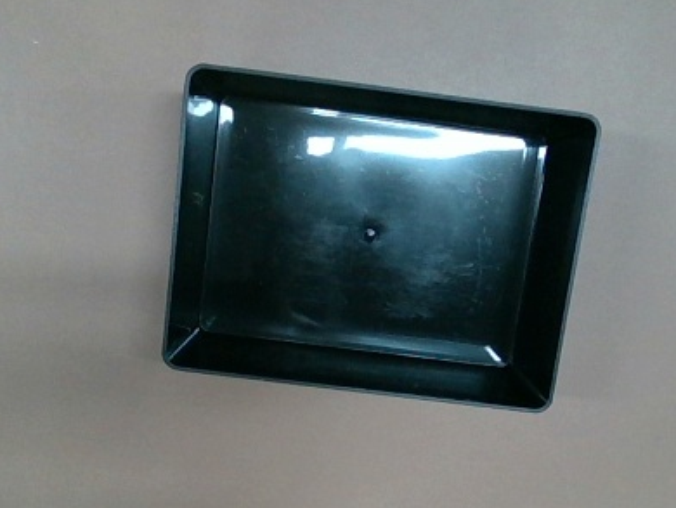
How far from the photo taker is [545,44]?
60.9cm

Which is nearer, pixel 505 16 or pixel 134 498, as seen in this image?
pixel 505 16

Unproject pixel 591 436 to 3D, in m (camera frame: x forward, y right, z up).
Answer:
(0.647, 0.249, -0.179)

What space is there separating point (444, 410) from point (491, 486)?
93 millimetres

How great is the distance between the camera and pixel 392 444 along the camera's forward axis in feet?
2.129

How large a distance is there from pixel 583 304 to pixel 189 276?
367 millimetres

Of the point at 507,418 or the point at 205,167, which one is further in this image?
the point at 507,418

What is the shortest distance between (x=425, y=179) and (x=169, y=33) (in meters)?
0.265

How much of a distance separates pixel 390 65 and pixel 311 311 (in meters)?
0.236

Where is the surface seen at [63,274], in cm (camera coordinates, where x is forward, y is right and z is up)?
(63.2, -26.0, -2.0)

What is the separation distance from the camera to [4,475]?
65.3cm

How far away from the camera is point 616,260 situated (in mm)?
630

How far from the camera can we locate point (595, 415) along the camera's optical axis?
645mm

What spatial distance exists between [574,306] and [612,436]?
0.137m

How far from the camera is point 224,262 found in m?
0.629

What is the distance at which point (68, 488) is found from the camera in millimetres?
654

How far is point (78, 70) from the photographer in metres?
0.612

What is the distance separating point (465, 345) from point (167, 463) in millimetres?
314

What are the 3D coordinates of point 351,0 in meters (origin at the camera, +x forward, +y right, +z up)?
(0.605, 0.011, 0.223)

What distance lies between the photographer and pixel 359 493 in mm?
654
